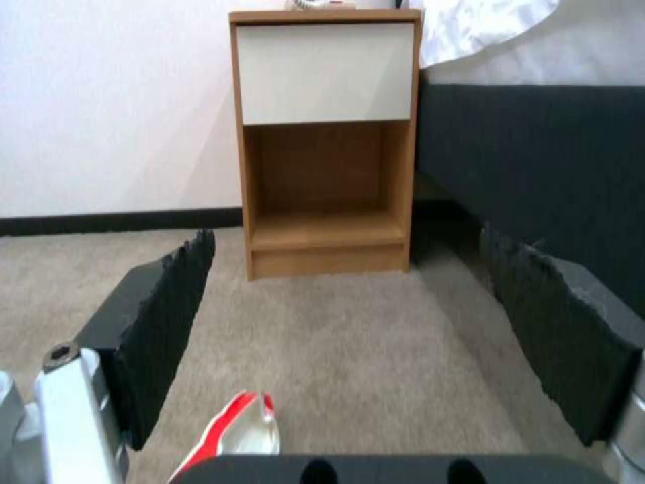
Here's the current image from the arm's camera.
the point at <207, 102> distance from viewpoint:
0.96 m
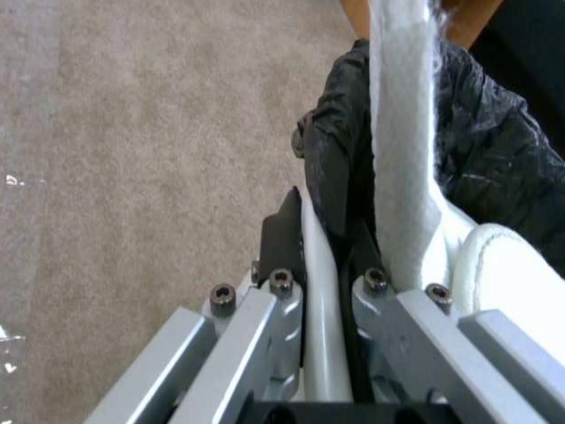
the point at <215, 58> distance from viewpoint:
0.70 m
